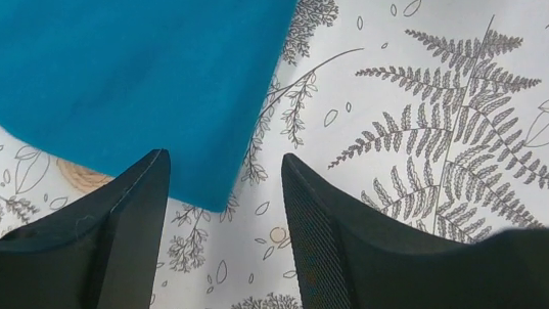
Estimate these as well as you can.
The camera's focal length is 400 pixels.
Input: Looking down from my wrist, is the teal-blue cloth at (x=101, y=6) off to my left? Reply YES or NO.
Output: YES
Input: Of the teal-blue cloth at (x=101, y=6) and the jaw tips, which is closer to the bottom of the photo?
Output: The jaw tips are closer to the bottom edge than the teal-blue cloth at (x=101, y=6).
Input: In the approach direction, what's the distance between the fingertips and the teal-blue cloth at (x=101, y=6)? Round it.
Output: The forward offset of the teal-blue cloth at (x=101, y=6) from the gripper's fingertips along the tool axis is 0.07 m.
